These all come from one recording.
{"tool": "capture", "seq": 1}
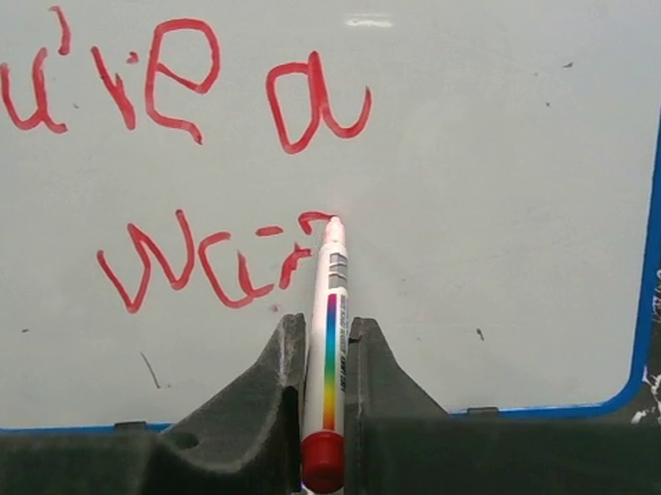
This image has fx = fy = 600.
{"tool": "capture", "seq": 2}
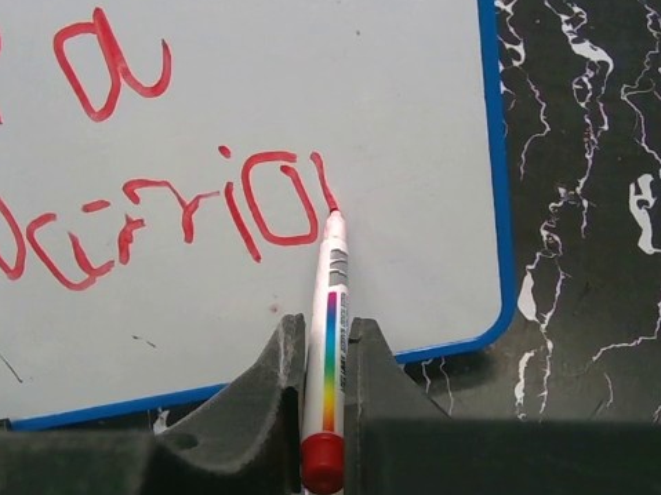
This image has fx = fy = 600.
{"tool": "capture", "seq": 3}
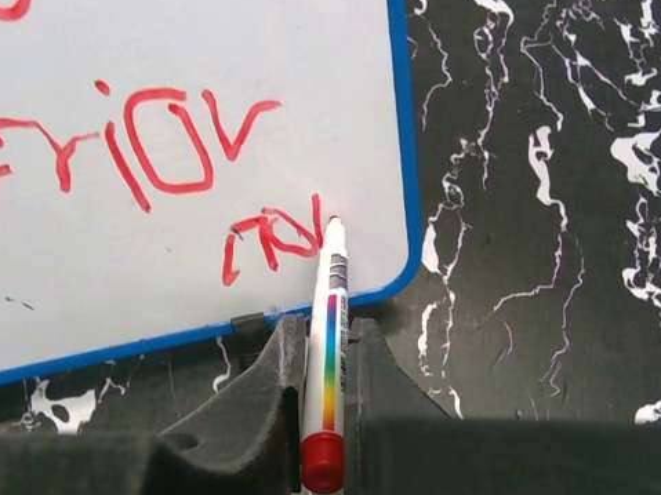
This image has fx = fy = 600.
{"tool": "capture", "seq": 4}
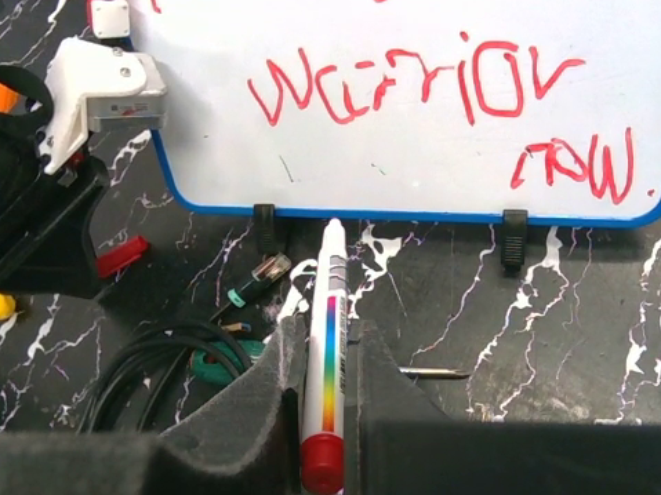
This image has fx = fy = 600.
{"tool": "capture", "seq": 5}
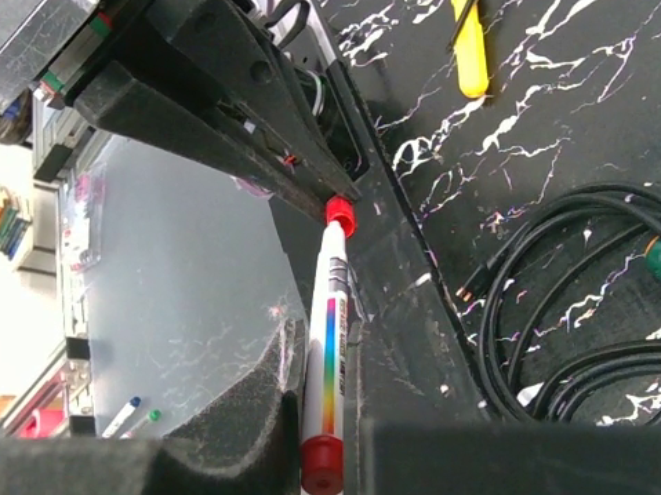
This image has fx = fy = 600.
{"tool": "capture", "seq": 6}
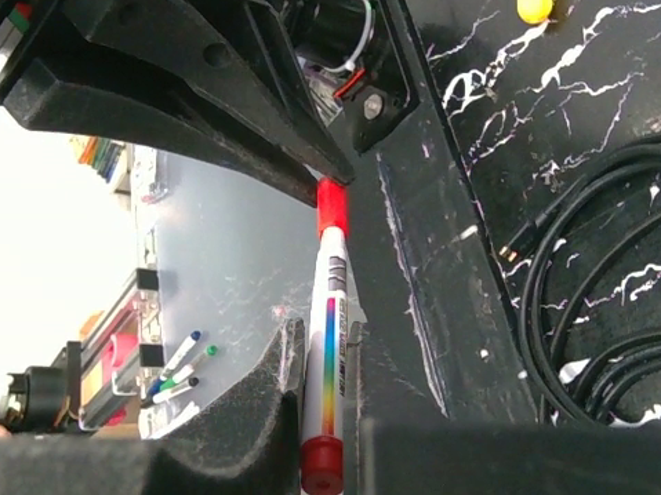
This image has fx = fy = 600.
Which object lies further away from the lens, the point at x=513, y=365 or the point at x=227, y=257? point at x=227, y=257
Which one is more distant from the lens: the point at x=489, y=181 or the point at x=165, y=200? point at x=165, y=200
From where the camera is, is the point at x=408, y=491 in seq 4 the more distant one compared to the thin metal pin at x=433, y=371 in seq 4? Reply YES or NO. NO
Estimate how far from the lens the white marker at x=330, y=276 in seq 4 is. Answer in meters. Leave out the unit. 0.182
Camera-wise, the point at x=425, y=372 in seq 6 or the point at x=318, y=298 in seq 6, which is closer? point at x=318, y=298 in seq 6
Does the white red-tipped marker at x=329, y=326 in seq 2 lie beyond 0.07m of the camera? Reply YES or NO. YES
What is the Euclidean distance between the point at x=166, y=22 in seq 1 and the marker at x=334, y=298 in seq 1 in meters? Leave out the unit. 0.120
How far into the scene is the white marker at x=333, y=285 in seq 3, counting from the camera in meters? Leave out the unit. 0.174
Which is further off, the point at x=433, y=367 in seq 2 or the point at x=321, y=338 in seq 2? point at x=433, y=367 in seq 2
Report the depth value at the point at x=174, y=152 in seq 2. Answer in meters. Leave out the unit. 0.221
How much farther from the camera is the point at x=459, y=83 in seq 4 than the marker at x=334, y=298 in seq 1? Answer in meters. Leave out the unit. 0.133
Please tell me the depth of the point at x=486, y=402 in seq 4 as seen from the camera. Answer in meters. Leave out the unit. 0.318
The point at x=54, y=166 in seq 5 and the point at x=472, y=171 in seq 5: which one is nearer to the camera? point at x=472, y=171 in seq 5
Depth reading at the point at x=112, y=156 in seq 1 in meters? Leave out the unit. 0.231
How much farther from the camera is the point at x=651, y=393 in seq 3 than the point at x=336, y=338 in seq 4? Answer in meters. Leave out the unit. 0.124
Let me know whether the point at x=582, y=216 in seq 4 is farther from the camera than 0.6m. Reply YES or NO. NO
